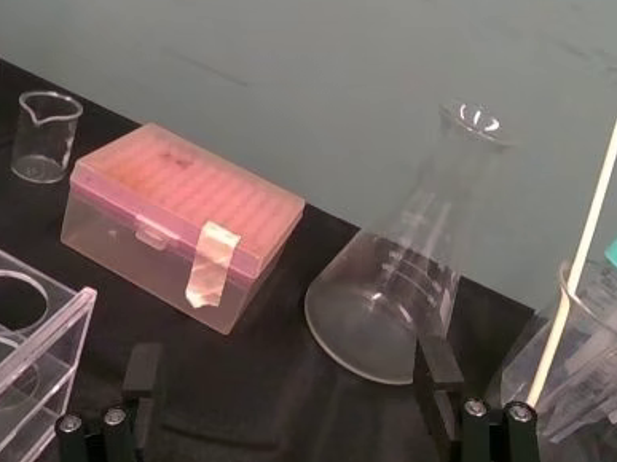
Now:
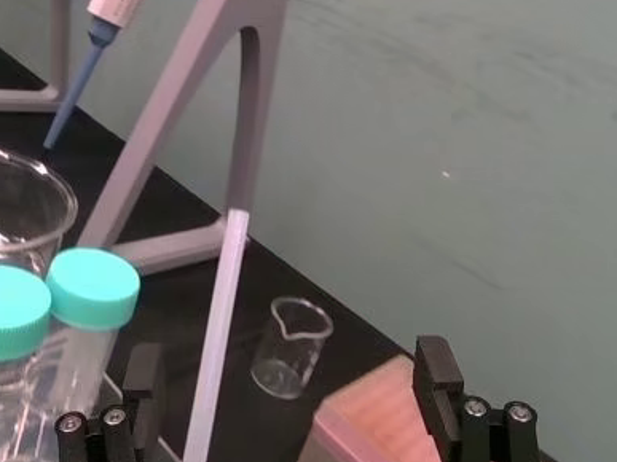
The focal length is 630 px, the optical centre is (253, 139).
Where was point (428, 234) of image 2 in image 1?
[181, 46]
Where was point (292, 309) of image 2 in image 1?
[41, 102]
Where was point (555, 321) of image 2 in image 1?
[296, 103]
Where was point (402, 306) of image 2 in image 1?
[166, 118]
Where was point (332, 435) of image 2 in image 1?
[87, 188]
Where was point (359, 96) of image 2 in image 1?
out of view
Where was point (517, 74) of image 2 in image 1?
out of view
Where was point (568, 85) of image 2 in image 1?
out of view
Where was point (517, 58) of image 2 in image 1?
out of view
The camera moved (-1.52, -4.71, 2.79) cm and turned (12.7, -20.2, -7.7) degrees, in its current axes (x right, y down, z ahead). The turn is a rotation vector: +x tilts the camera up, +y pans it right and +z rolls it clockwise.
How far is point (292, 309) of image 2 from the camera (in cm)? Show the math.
In image 1: (41, 102)
Lens distortion: small
Without the rotation = (41, 102) rotated by (-12.7, 20.2, 7.7) degrees = (267, 230)
Disparity in y = 230 - 309 = -79 px
Pixels from centre = 230 - 139 = 91 px
Depth = (focal length * move down - pixels from centre * move ahead) / disparity = (630 * (-4.71) - 91 * 2.79) / (-79) = (-2967.3 - 253.89) / (-79) = -3221.19 / (-79) = 40.8 cm
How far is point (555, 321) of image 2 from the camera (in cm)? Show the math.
In image 1: (296, 103)
Lens distortion: small
Without the rotation = (296, 103) rotated by (-12.7, 20.2, 7.7) degrees = (533, 271)
Disparity in y = 271 - 321 = -50 px
Pixels from centre = 271 - 139 = 132 px
Depth = (focal length * move down - pixels from centre * move ahead) / disparity = (630 * (-4.71) - 132 * 2.79) / (-50) = (-2967.3 - 368.28) / (-50) = -3335.58 / (-50) = 66.7 cm
